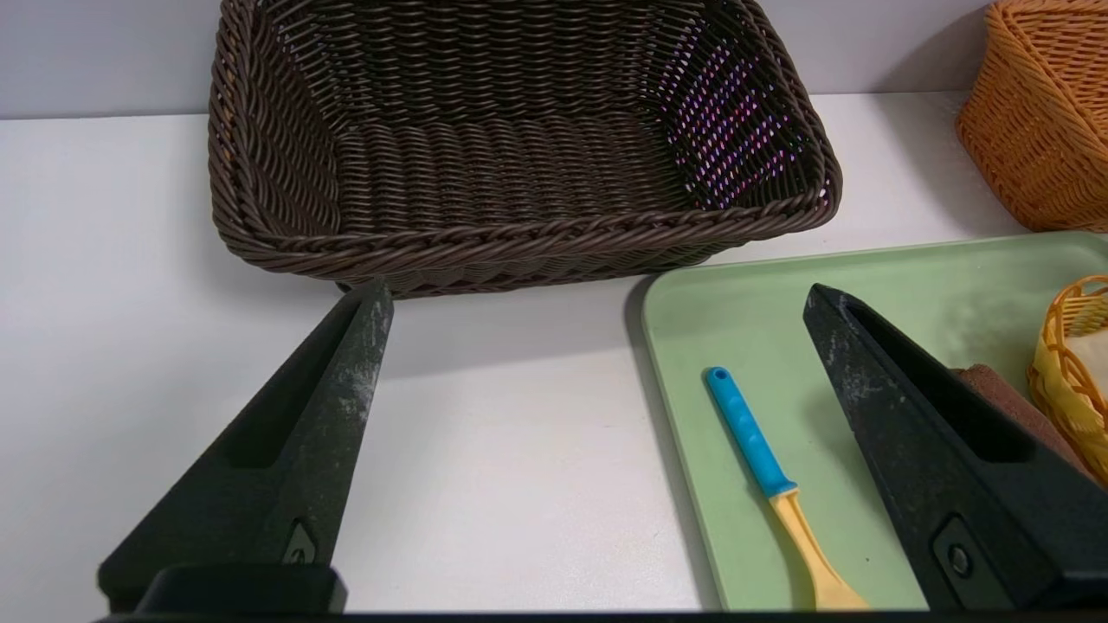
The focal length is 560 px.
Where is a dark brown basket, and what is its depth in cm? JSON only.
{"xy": [467, 145], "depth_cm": 38.3}
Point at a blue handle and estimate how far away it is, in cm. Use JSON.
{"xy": [775, 483], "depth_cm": 29.3}
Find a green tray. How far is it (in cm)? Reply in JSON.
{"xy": [963, 292], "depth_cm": 38.6}
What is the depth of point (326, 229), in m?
0.320
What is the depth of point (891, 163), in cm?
44.7
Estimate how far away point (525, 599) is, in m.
0.266
